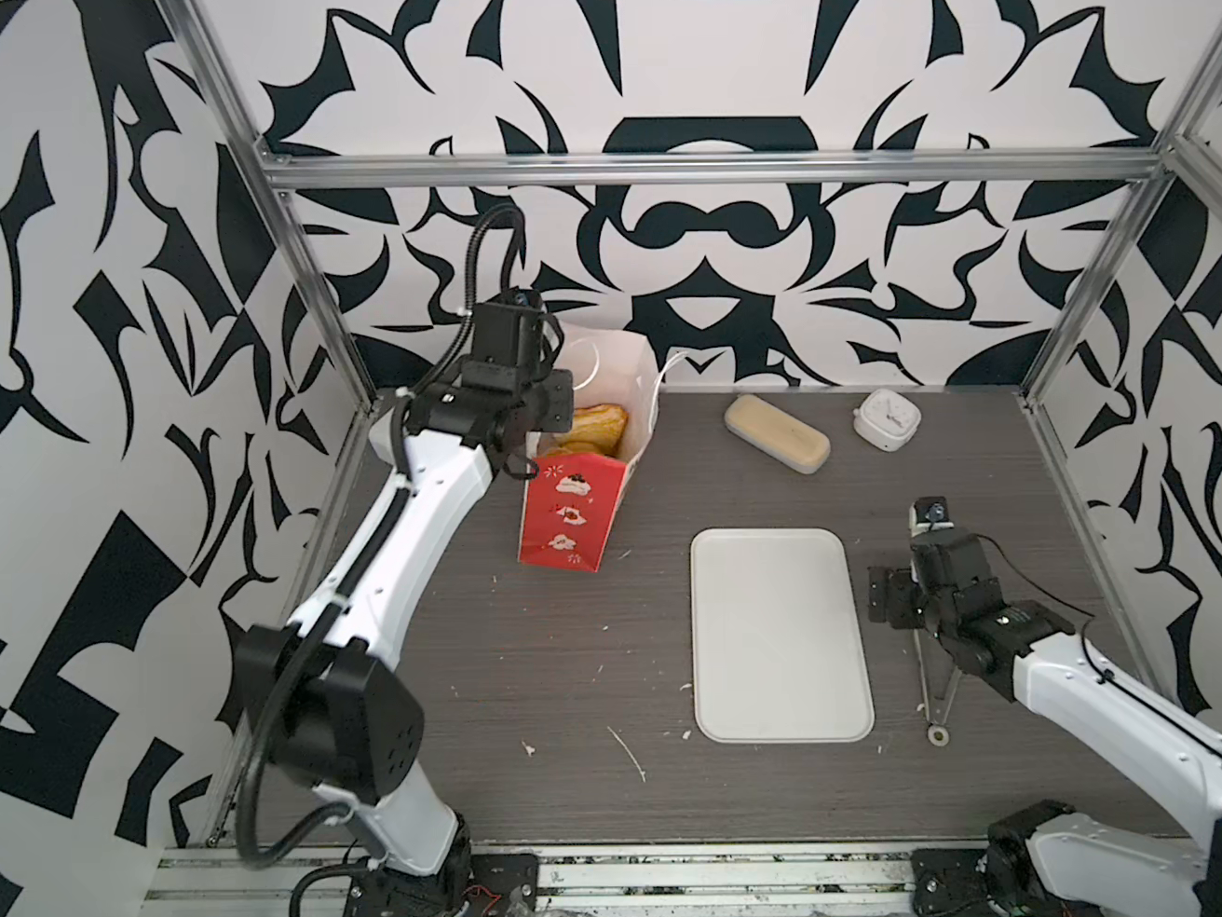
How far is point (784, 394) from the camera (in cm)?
127.0
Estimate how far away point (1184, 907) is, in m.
0.483
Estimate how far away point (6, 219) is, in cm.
59.8
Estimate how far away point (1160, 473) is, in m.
0.961
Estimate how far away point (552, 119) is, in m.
0.921
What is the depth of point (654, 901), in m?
0.745
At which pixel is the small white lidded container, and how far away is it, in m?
(888, 419), 1.148 m
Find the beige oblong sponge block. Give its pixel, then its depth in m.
(767, 431), 1.140 m
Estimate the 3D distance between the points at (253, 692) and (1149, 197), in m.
1.175
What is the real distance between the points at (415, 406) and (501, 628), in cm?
48.1
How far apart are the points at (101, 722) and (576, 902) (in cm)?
51.4
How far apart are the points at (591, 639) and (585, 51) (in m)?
0.741
